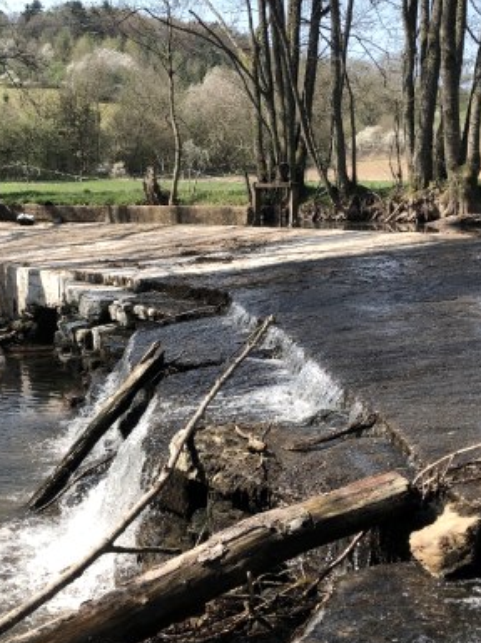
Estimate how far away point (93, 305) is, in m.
8.867
